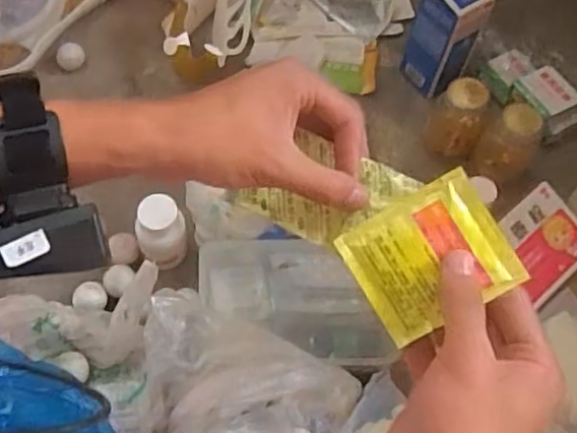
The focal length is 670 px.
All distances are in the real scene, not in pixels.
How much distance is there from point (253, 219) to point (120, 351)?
164mm

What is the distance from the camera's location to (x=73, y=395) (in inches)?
19.47

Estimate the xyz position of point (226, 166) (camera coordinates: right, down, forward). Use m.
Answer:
(-0.034, -0.027, 0.357)

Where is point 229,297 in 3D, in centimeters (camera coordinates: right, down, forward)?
(-5.6, 7.3, 62.5)

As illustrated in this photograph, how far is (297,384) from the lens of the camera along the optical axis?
20.92 inches

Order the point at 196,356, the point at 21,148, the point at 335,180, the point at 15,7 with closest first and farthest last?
the point at 21,148 → the point at 335,180 → the point at 196,356 → the point at 15,7

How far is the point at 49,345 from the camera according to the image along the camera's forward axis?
1.853ft

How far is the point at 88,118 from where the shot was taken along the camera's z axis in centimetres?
34.1

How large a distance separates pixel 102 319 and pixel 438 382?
33.8 cm

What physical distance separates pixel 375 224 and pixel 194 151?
105 millimetres

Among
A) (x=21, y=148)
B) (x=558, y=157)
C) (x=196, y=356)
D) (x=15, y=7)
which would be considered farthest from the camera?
(x=558, y=157)

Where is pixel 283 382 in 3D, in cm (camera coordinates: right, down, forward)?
(-0.5, 12.6, 52.6)

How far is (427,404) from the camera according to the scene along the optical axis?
1.059 ft

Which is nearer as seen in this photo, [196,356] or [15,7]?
[196,356]

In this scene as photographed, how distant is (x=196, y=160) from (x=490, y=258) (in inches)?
6.38

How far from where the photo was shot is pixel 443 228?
36.7 centimetres

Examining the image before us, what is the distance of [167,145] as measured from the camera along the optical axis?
34.8 cm

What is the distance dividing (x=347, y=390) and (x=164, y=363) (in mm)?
153

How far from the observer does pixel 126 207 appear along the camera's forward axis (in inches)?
27.66

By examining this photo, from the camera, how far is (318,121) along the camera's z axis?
15.75 inches

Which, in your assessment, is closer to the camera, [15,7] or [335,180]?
[335,180]

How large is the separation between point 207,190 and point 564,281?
345 mm
